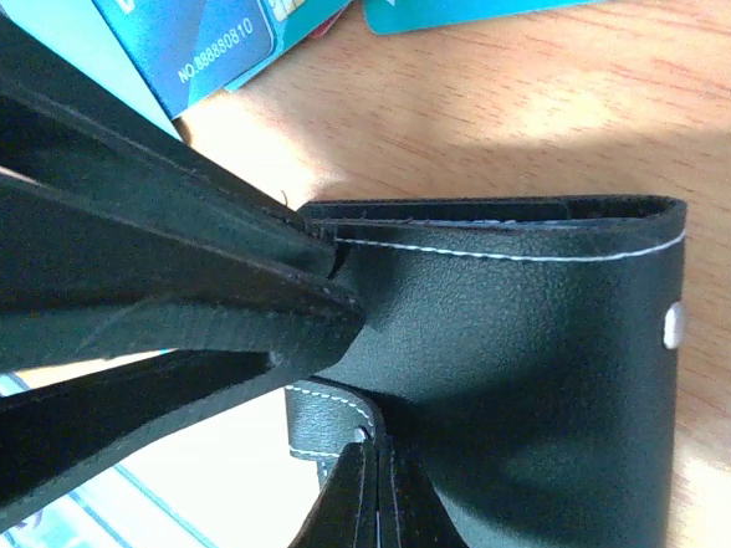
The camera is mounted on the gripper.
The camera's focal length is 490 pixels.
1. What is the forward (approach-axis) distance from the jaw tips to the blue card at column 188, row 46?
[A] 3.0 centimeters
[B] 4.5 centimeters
[B] 4.5 centimeters
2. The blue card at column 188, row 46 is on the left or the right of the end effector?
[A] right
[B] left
[B] left
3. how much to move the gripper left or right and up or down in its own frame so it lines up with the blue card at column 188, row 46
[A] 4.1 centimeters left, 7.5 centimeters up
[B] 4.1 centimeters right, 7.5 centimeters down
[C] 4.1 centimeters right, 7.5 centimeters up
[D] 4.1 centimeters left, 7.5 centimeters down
[A] 4.1 centimeters left, 7.5 centimeters up
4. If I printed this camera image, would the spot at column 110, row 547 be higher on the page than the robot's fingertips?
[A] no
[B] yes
[A] no
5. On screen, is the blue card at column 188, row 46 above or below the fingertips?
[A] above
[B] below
[A] above
